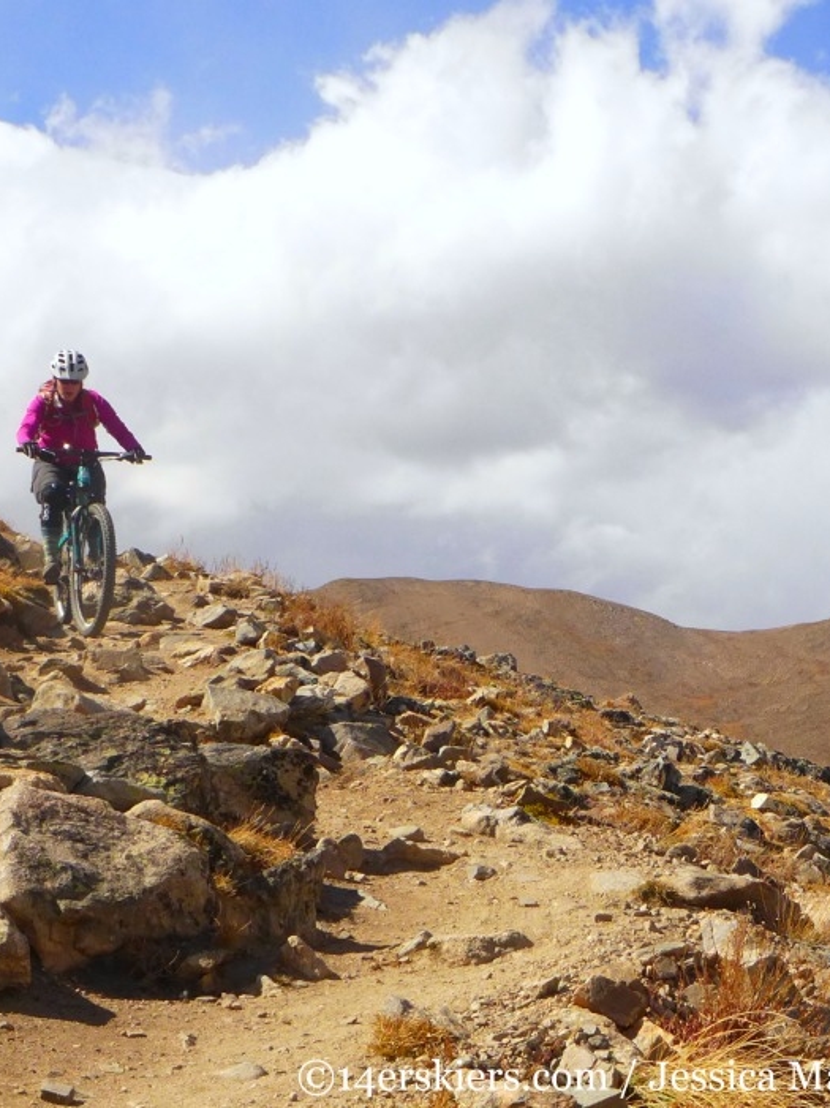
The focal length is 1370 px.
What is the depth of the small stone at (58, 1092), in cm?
514.5
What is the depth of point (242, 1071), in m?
5.37
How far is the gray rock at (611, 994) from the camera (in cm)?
555.1
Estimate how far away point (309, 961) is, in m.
6.91
